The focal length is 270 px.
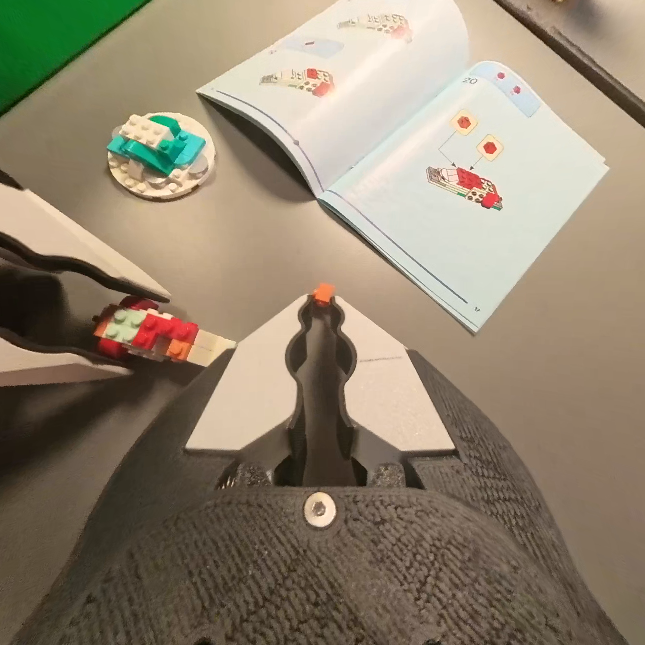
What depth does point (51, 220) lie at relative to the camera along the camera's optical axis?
0.11 m

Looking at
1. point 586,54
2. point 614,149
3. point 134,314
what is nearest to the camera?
point 134,314

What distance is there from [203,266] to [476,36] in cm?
29.0

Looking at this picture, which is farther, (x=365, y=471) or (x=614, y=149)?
(x=614, y=149)

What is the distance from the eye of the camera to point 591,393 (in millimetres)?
152

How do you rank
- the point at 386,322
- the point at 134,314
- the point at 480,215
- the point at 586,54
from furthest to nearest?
the point at 586,54 → the point at 480,215 → the point at 386,322 → the point at 134,314

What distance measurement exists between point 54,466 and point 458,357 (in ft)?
0.69

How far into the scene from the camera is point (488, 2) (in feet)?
0.77

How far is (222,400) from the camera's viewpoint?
0.253 ft

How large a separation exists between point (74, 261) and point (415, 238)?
0.17 m

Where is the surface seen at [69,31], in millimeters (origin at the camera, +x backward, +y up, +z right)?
(-178, 191, -166)

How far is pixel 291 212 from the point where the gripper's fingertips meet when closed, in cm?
6.1

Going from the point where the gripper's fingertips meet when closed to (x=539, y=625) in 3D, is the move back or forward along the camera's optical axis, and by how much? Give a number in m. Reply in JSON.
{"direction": "back", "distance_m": 0.115}

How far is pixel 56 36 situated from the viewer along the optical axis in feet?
0.57

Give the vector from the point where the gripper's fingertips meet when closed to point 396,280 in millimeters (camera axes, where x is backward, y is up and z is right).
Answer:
(-10, 12, 45)

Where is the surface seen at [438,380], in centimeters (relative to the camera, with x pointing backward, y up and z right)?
(-8.3, -1.8, 3.6)

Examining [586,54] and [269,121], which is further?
[586,54]

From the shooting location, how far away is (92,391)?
0.14 metres

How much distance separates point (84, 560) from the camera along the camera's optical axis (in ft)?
0.15

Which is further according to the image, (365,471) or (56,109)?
(56,109)

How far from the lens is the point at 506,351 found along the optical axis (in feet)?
0.51

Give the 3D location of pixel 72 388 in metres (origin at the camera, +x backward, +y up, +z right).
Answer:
(-0.136, -0.033, -0.125)

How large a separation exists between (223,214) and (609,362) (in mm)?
245

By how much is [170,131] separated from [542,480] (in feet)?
0.93

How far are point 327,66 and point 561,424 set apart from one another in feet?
0.83

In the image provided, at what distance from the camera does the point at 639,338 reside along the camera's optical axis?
0.533ft

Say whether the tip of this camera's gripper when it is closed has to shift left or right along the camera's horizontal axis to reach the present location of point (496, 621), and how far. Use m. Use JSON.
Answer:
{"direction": "right", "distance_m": 0.025}
